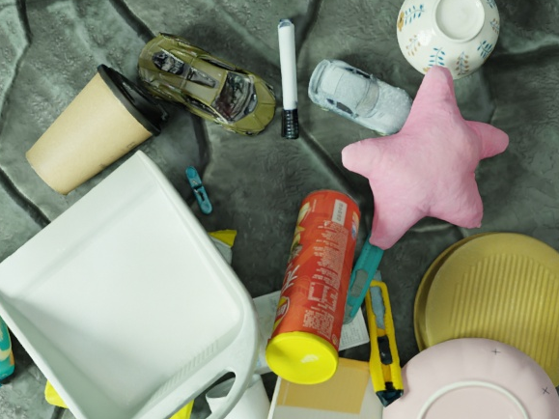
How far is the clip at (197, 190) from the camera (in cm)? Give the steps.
Edge pixels: (188, 166), (209, 214)
Real size across the line of sight ≈ 5.8 cm
Apparent size = √((209 - 188)² + (214 - 166)²) = 52 px
Focal length ≈ 890 px
Depth = focal length · real size / apparent size = 890 · 5.8 / 52 = 99.3 cm
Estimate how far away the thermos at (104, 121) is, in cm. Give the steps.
Edge pixels: (138, 88), (53, 189)
Real size across the line of sight ≈ 14.1 cm
Apparent size = √((138 - 53)² + (189 - 88)²) = 132 px
Depth = focal length · real size / apparent size = 890 · 14.1 / 132 = 95.1 cm
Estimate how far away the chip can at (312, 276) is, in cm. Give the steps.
Edge pixels: (328, 190), (297, 384)
Real size across the line of sight ≈ 20.2 cm
Apparent size = √((328 - 297)² + (384 - 190)²) = 196 px
Depth = focal length · real size / apparent size = 890 · 20.2 / 196 = 91.7 cm
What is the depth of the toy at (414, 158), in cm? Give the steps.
Edge pixels: (371, 244), (498, 128)
Real size across the line of sight ≈ 18.8 cm
Apparent size = √((498 - 371)² + (244 - 128)²) = 172 px
Depth = focal length · real size / apparent size = 890 · 18.8 / 172 = 97.3 cm
